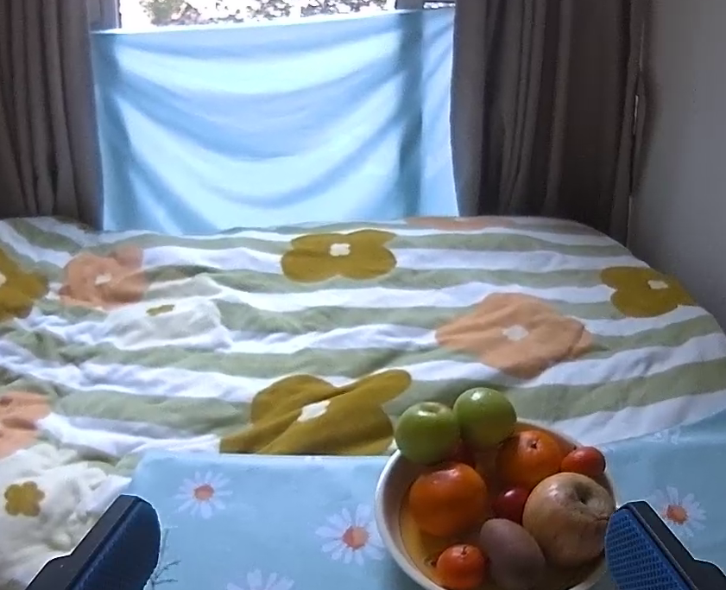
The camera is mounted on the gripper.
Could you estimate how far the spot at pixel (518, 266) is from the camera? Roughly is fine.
4 ft
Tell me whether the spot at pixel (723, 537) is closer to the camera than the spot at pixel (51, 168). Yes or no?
yes
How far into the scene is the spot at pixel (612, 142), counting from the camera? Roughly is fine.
5 ft
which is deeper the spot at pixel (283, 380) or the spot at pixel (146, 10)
the spot at pixel (146, 10)
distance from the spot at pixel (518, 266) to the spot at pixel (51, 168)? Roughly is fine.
4 ft
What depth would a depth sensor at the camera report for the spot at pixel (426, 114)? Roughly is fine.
5 ft
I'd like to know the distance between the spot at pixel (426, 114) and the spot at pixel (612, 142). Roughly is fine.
2 ft
